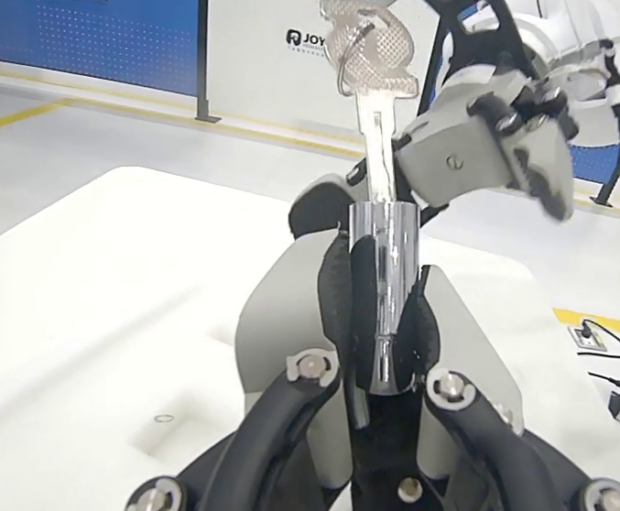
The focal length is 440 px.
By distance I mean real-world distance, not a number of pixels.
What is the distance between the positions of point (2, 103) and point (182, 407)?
10.780ft

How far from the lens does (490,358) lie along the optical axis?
89mm

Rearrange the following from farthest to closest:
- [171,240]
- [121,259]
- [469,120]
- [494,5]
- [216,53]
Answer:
[216,53]
[171,240]
[121,259]
[494,5]
[469,120]

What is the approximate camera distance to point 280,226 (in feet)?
1.876

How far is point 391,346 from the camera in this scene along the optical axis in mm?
106

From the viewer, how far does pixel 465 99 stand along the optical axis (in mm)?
211

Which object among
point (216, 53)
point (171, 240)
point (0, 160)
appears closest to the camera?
point (171, 240)

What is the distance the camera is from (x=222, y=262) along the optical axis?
476mm

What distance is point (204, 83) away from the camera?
307.8 cm

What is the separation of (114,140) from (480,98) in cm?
270.0

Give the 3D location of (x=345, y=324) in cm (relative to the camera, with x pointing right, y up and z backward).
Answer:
(0.9, -1.7, -10.5)

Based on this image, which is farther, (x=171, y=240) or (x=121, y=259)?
(x=171, y=240)

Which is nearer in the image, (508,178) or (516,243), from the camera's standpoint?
(508,178)

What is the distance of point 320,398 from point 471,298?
0.469 metres

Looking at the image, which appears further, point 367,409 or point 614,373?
point 614,373

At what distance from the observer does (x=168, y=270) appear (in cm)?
44.8

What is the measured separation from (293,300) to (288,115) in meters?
3.191

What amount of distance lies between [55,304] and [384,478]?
1.152 ft

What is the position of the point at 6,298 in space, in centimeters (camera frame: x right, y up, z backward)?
(-23.8, -3.4, -37.9)

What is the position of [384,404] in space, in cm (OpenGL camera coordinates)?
(1.8, -3.7, -10.5)

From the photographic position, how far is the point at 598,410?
36.2 centimetres

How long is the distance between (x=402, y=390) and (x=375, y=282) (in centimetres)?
2.8

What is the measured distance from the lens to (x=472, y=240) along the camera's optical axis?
7.287ft
